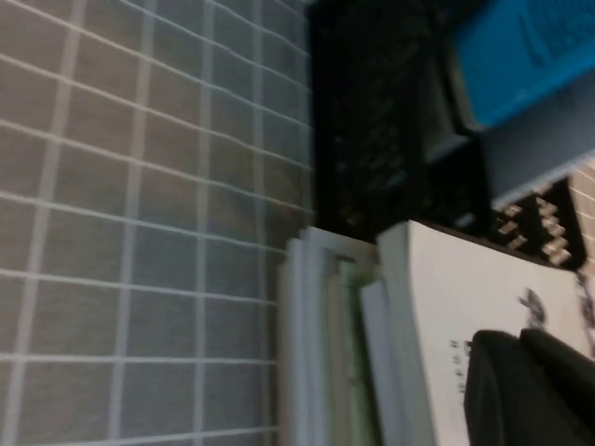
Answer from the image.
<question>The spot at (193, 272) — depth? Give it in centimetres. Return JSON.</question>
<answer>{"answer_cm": 35.4}</answer>
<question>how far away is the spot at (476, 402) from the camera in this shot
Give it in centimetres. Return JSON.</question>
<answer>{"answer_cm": 10.6}</answer>
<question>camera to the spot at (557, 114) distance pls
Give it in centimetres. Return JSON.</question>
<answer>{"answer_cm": 39.0}</answer>
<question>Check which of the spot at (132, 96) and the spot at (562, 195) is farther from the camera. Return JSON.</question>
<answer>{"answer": "spot at (562, 195)"}</answer>
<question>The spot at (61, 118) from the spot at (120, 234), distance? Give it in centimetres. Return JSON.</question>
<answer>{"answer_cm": 7.7}</answer>
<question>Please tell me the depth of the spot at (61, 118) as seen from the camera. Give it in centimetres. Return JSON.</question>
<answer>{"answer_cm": 33.3}</answer>
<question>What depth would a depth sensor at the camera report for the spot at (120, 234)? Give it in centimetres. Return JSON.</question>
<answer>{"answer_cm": 33.0}</answer>
